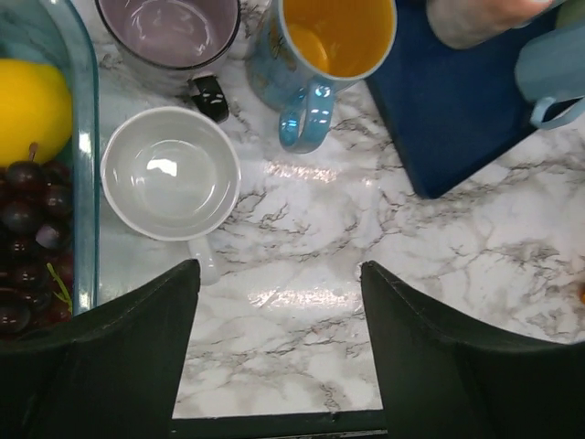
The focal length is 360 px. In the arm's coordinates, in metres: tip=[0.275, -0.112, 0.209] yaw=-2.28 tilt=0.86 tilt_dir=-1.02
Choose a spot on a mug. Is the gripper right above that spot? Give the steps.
Mug: pixel (315, 48)
Going straight down, the gripper lands at: (218, 231)
Error right in the picture: about 0.092 m
Error up in the picture: about 0.170 m
Picture right, in the arm's axes = (cos(yaw), sin(yaw)) = (cos(-2.28), sin(-2.28)) = (-0.651, -0.759)
Picture up, in the arm's axes = (-sin(yaw), cos(yaw)) = (0.759, -0.651)
Move = error right * picture right + error up * picture up = 0.092 * (-0.651, -0.759) + 0.170 * (0.759, -0.651) = (0.069, -0.180) m
New position = tip + move = (0.275, -0.112) + (0.069, -0.180) = (0.344, -0.292) m
Distance to move = sqrt(0.069^2 + (-0.180)^2) = 0.193 m
Lined up (within 0.02 m)? 0.193 >= 0.02, so no
